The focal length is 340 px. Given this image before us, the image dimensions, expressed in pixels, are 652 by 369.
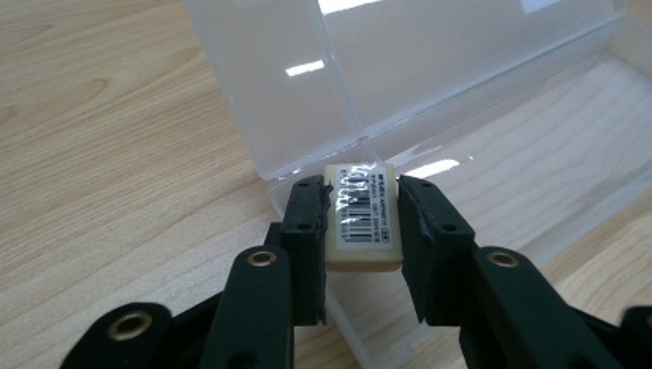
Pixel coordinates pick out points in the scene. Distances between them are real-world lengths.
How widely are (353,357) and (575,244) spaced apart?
9.7 cm

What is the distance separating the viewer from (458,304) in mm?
77

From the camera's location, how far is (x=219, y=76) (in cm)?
11.3

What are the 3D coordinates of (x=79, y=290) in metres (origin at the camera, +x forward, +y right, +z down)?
(0.123, -0.089, 0.038)

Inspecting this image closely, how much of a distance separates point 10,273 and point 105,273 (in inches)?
1.35

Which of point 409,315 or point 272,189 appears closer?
point 409,315

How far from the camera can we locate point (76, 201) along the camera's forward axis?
0.142 metres

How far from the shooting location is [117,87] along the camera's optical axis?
17.6 centimetres

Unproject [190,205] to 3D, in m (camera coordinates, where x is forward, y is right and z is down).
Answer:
(0.141, -0.056, 0.008)

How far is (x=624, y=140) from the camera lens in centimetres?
16.1

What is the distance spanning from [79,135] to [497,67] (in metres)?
0.199

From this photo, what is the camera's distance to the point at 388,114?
143 mm

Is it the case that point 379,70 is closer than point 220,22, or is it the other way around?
point 220,22

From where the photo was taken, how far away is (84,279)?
125 mm

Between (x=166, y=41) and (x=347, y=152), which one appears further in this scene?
(x=166, y=41)

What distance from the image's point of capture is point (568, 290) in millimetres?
124

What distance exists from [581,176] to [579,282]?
0.050m

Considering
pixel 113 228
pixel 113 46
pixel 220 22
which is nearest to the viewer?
pixel 220 22

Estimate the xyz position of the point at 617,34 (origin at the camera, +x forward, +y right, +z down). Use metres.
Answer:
(0.202, 0.174, -0.089)

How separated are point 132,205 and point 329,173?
0.088 meters

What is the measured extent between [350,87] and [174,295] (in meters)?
0.100

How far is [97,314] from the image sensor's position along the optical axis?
0.119m

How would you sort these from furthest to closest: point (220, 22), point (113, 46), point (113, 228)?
point (113, 46) > point (113, 228) > point (220, 22)
